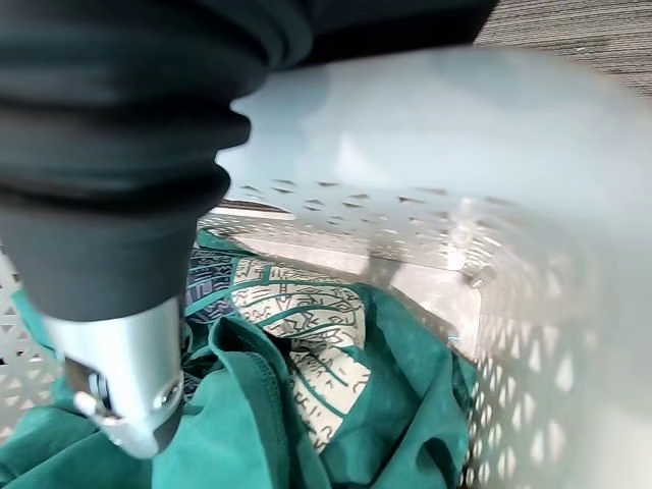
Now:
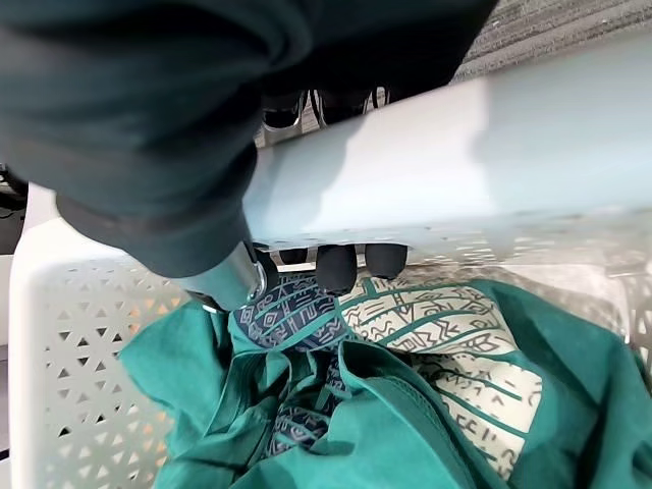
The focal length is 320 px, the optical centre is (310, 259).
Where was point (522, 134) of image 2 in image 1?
out of view
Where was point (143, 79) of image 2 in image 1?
on the gripper
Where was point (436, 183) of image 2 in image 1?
out of view
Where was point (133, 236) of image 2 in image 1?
moved
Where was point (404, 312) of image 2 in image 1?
moved
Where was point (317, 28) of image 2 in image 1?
on the gripper
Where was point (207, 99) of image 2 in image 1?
on the gripper
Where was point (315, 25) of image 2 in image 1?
on the gripper
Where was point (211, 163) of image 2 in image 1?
on the gripper
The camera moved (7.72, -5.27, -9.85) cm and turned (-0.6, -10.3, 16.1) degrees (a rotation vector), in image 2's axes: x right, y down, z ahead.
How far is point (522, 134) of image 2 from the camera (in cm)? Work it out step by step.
In image 1: out of view, so can't triangulate
Estimated depth ≈ 5.3 cm
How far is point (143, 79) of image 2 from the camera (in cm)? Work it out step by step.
In image 1: it moves with the camera, so can't triangulate
Estimated depth ≈ 3.8 cm
